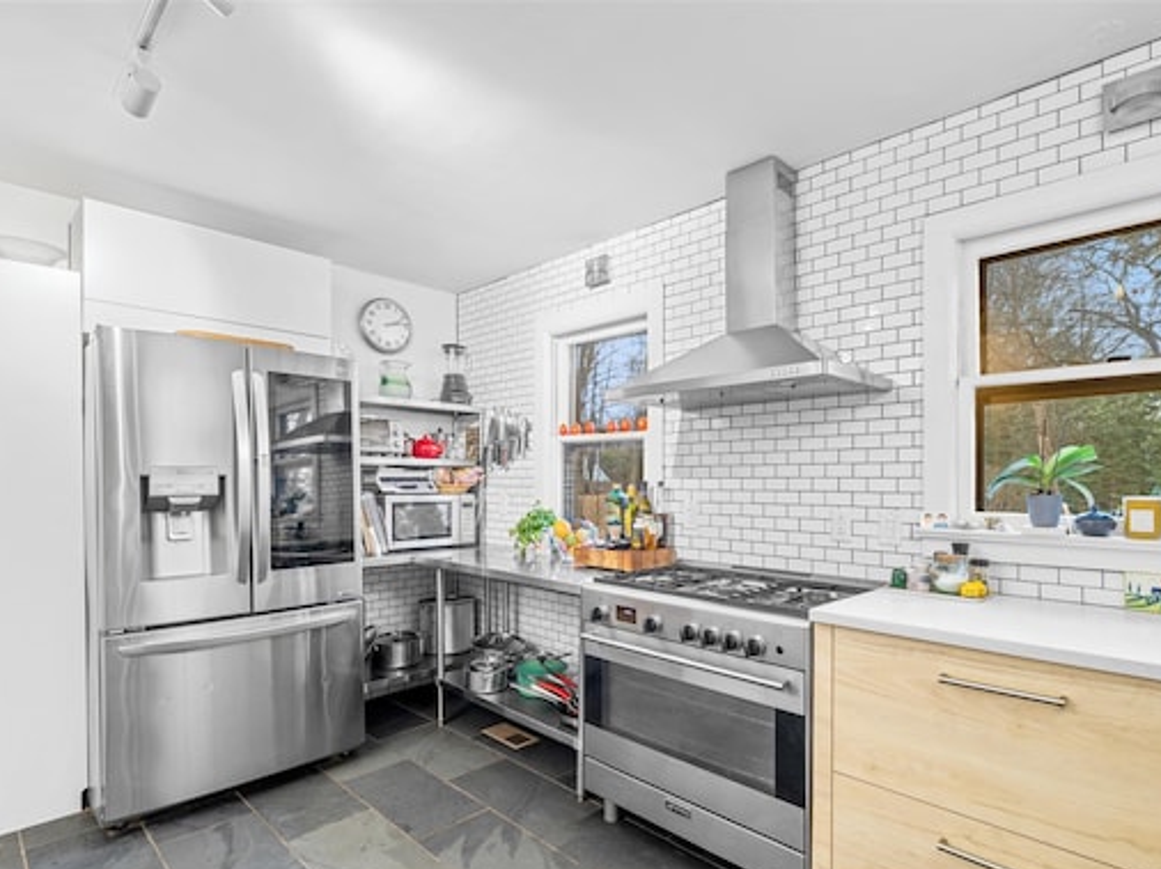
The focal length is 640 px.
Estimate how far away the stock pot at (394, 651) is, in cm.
379.4
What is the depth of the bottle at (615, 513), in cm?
314.6
